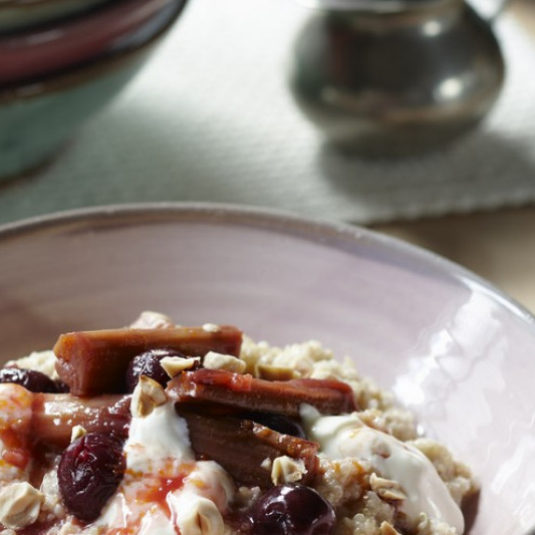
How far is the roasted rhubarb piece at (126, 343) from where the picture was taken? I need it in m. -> 0.512 m
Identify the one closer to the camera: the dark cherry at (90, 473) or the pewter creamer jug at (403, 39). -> The dark cherry
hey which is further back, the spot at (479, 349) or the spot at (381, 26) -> The spot at (381, 26)
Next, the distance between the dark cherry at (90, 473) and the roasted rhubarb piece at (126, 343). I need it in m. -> 0.038 m
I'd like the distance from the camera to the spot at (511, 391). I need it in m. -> 0.529 m
